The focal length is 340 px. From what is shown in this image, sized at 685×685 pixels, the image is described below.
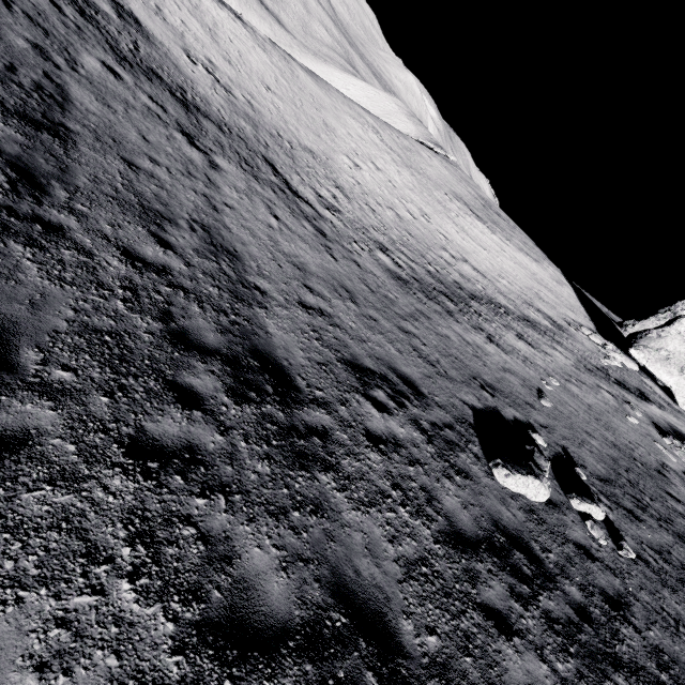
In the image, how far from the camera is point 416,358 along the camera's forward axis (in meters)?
11.0

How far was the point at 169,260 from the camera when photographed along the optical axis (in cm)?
721

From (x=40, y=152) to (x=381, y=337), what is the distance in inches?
356

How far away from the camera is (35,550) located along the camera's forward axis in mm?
3066

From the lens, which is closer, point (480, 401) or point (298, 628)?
point (298, 628)

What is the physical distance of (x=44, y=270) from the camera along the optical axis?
5.23m

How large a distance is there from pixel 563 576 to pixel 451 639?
147 inches

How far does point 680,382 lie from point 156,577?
31084 mm

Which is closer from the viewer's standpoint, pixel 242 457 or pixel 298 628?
pixel 298 628

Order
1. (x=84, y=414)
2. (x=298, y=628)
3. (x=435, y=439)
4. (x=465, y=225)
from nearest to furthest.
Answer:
(x=298, y=628), (x=84, y=414), (x=435, y=439), (x=465, y=225)

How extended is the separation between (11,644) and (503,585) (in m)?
6.51

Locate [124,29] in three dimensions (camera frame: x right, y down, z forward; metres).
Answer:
(-9.38, -13.48, 14.74)

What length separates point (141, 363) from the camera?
5.07 meters

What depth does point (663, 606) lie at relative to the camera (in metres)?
7.85

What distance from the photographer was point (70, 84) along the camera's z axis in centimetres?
970

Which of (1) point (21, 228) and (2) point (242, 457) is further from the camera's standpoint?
(1) point (21, 228)

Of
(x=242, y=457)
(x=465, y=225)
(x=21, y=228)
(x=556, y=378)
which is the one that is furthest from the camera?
(x=465, y=225)

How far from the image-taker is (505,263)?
2878 centimetres

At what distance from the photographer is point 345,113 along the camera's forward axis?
2997 cm

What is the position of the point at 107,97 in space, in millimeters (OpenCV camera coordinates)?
(-7283, -7581, 10617)

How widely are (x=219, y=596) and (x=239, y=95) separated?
2337cm

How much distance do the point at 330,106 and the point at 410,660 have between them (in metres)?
34.2

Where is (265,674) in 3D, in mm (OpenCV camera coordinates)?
(-752, 3265, 3365)
